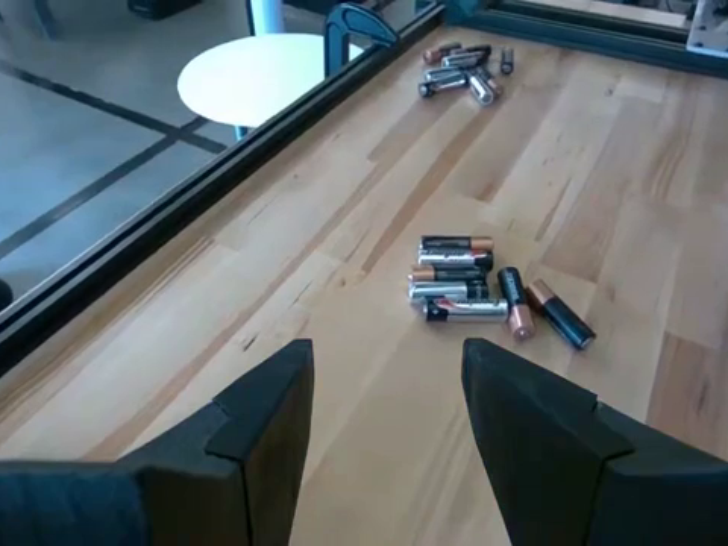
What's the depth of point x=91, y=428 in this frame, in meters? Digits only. 0.251
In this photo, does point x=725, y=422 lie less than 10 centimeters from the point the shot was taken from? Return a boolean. False
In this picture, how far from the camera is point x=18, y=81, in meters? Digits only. 2.460
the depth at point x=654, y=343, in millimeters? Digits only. 294
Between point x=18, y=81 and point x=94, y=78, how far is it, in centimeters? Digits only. 38.8
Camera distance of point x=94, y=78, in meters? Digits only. 2.483
